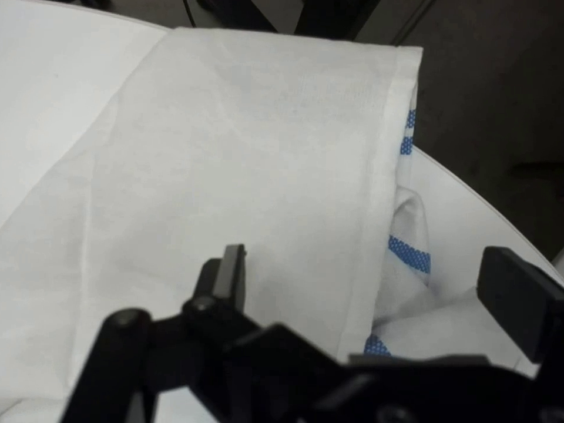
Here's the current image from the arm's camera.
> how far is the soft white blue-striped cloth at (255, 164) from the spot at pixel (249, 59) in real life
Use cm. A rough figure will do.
around 6 centimeters
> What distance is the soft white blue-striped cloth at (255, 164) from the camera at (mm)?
around 204 millimeters
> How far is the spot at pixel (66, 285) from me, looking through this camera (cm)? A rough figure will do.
around 21 centimeters
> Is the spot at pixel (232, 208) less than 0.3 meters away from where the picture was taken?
yep
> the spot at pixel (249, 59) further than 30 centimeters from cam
nope
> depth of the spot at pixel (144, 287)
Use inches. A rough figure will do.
around 8 inches
